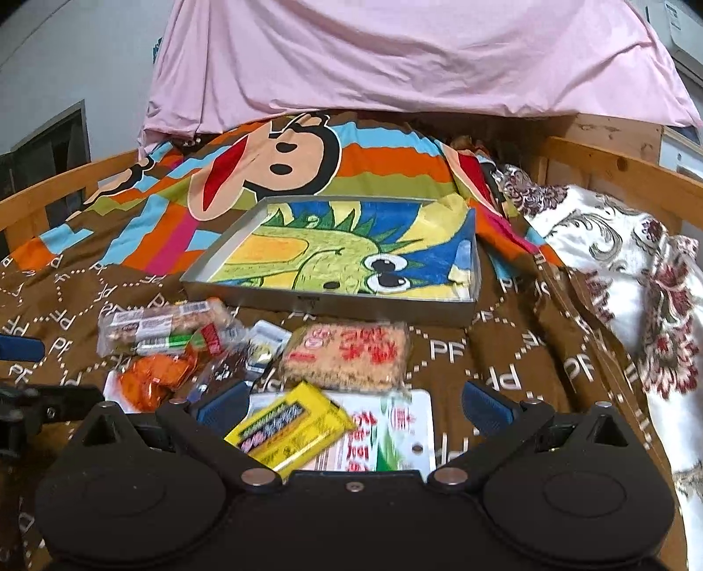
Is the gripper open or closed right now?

The gripper is open, with a wide gap between its two fingers.

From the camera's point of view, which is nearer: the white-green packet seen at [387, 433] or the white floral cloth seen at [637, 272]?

The white-green packet.

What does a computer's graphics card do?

A graphics card processes and produces the images that a computer shows on its display.

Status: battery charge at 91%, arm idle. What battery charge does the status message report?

The battery charge is reported as 91%.

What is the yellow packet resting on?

The yellow packet is resting partly on a white packet with red and green printing.

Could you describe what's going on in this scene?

Several packaged items and a shallow rectangular tray with a colorful cartoon picture sit on a brown cloth printed with letters and cartoon faces. Wooden rails run along the sides, with a pink cloth draped across the back and a white floral cloth on the right. Black gripper parts reach in from the bottom of the view.

